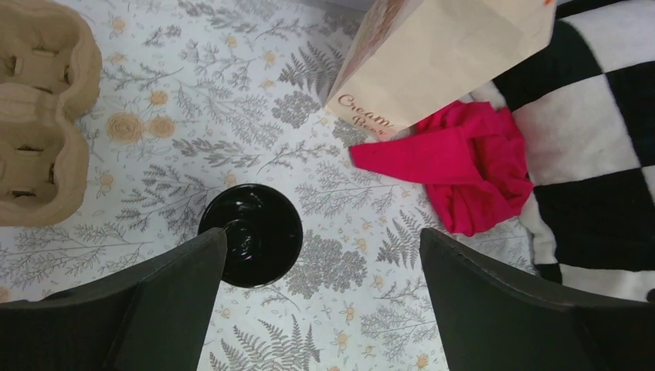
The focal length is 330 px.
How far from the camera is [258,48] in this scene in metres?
0.484

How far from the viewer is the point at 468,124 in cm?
53.0

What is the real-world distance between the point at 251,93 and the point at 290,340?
333mm

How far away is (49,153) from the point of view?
0.329m

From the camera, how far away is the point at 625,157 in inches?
18.91

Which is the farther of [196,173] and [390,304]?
[390,304]

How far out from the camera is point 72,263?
34.9cm

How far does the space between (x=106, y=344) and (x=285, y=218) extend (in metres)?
0.248

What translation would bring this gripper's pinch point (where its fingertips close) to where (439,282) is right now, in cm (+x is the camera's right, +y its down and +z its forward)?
(4.4, 1.6, -2.5)

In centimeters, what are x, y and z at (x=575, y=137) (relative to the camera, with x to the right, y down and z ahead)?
(38.4, -8.1, 51.1)

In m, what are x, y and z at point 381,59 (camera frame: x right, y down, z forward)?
(0.060, -0.146, 0.374)

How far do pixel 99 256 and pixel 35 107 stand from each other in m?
0.160

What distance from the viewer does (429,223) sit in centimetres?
53.3

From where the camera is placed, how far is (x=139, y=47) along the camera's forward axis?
1.380 ft

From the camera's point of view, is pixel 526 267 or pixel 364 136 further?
pixel 526 267

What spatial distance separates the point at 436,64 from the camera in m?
0.353

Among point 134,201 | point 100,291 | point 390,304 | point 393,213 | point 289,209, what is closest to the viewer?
point 100,291

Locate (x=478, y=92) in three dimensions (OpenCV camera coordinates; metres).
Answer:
(0.271, -0.175, 0.598)

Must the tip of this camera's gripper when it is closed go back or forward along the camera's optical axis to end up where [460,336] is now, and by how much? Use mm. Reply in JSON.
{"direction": "back", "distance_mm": 44}

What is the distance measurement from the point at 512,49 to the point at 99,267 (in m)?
0.473

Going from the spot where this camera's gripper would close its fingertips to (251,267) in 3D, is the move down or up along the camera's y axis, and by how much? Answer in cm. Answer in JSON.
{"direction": "down", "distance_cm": 6.2}

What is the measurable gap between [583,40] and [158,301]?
0.678 m

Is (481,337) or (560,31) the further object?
(560,31)

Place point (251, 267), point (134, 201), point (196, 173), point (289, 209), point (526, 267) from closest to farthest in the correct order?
point (289, 209) → point (251, 267) → point (134, 201) → point (196, 173) → point (526, 267)

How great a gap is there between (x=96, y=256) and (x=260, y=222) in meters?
0.183

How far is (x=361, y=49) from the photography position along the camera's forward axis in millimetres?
435

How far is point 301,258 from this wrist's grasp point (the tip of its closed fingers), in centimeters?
30.5
